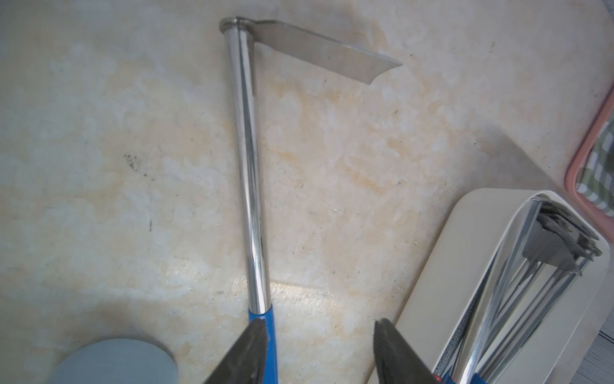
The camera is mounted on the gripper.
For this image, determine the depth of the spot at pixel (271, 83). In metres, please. 0.204 m
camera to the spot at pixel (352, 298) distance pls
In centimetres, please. 27.3 cm
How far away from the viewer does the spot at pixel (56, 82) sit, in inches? 6.5 in
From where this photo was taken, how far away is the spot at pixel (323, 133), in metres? 0.226 m
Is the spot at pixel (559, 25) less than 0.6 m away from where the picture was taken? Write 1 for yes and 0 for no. 1
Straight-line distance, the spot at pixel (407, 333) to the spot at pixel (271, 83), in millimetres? 317 mm
